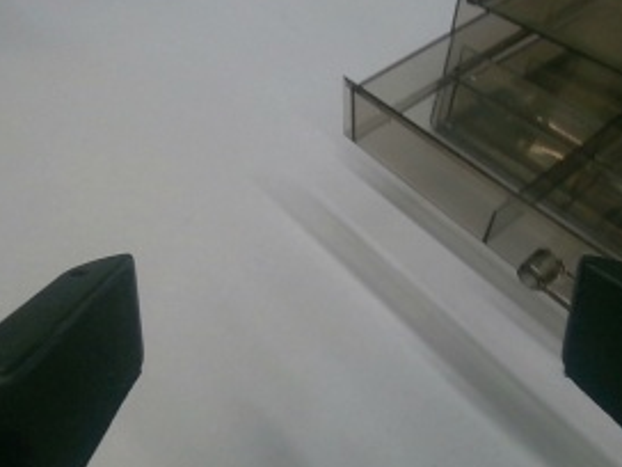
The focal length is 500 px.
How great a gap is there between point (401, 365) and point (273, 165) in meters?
0.122

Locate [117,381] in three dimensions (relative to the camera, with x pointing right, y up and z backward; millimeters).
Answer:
(-33, -25, -83)

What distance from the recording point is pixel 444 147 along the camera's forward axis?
171 mm

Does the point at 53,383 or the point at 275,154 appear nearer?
the point at 53,383

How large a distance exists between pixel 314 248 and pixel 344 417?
0.076m

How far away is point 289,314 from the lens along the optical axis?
201 millimetres

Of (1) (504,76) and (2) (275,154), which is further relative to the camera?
(2) (275,154)

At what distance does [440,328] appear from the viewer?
0.196m

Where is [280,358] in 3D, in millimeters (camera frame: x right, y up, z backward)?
(-12, -48, -189)

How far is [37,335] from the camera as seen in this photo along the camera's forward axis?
65mm

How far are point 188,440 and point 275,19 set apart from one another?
0.289m

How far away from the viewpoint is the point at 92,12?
1.193 ft

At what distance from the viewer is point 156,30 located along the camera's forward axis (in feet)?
1.133

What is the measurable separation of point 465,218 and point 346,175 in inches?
3.24

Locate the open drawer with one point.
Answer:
[547, 165]

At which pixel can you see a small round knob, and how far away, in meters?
[538, 268], 0.153 meters

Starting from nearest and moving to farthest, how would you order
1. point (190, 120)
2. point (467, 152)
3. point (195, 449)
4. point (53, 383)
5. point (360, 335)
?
1. point (53, 383)
2. point (195, 449)
3. point (360, 335)
4. point (467, 152)
5. point (190, 120)

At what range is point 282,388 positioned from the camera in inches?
7.13

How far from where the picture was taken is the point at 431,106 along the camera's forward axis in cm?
22.8
